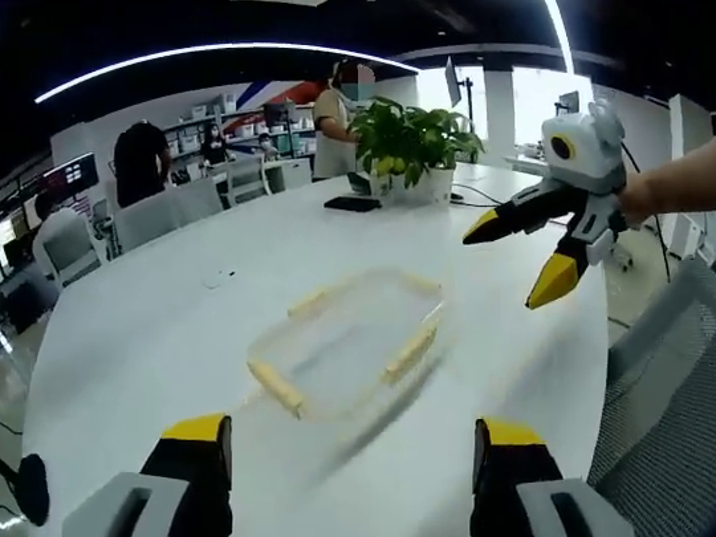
The camera is separated from the potted plant seen at (415,142) by 70.5 centimeters.
The image puts point (284,216) at a depth of 79.6 centimeters.
Straight-line distance, the dark phone seen at (353,203) to the white table seen at (133,322): 65.1 centimeters.
Of the white table seen at (133,322) and the dark phone seen at (353,203), the camera is farther from the dark phone.
Of point (377,100) and point (391,524), the one with the larger depth is point (377,100).
Measured from the camera, point (505,139) is 460.7 centimeters away.
